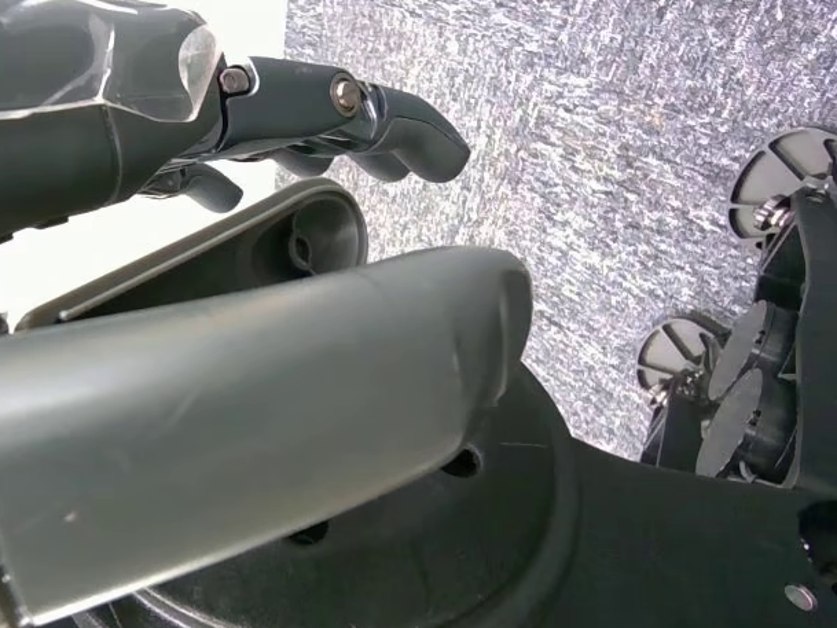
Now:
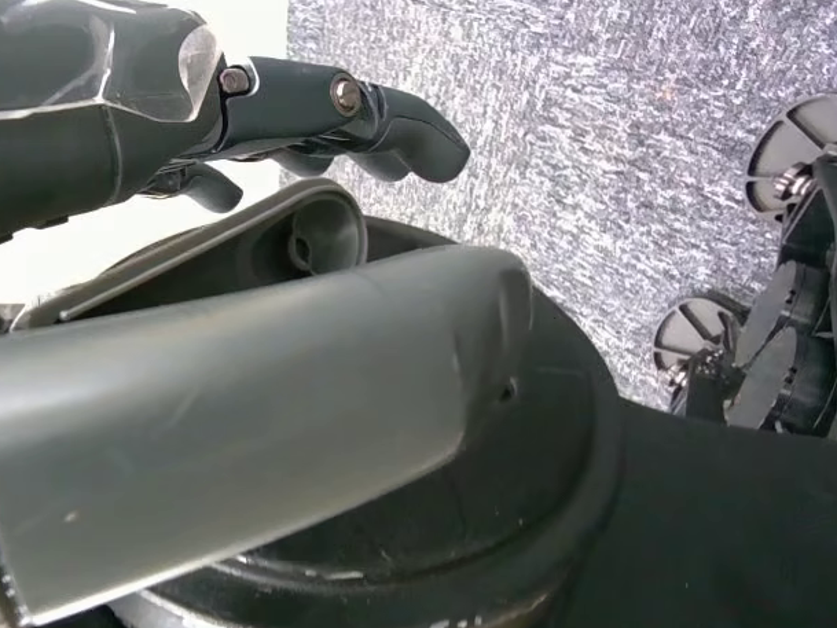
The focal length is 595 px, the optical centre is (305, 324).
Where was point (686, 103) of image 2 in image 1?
[674, 129]
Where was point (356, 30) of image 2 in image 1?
[354, 39]
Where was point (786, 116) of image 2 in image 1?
[768, 146]
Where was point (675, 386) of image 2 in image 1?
[656, 405]
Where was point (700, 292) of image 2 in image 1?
[683, 312]
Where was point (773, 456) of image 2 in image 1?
[728, 507]
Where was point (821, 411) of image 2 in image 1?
[782, 452]
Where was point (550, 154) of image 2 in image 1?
[541, 171]
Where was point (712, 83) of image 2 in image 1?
[699, 110]
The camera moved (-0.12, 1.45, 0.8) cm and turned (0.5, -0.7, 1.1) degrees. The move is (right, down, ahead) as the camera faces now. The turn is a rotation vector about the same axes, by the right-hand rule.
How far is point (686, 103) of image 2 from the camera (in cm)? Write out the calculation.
Same point in image 1: (674, 129)
Lens distortion: small
With the camera's turn undone = (674, 129) rotated by (-0.5, 0.7, -1.1) degrees = (679, 126)
Parallax in y = 126 − 103 = 23 px
Pixels from centre = 126 − 324 = -198 px
Depth = (focal length × move down − pixels from centre × move ahead) / parallax = (595 × 1.45 − (-198) × 0.8) / 23 = (862.75 − (-158.4)) / 23 = 1021.15 / 23 = 44.4 cm
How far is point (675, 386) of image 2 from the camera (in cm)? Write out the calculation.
Same point in image 1: (656, 405)
Lens distortion: small
With the camera's turn undone = (656, 405) rotated by (-0.5, 0.7, -1.1) degrees = (668, 404)
Parallax in y = 404 − 386 = 18 px
Pixels from centre = 404 − 324 = 80 px
Depth = (focal length × move down − pixels from centre × move ahead) / parallax = (595 × 1.45 − 80 × 0.8) / 18 = (862.75 − 64) / 18 = 798.75 / 18 = 44.4 cm
